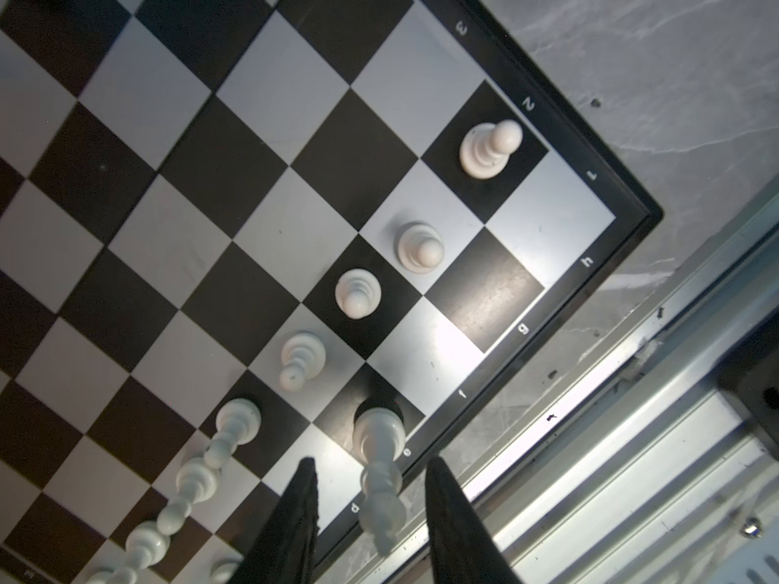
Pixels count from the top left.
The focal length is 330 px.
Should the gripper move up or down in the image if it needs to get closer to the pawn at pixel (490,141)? up
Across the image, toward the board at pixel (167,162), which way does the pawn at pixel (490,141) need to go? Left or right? left
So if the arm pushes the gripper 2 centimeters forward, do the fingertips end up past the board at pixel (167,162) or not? no
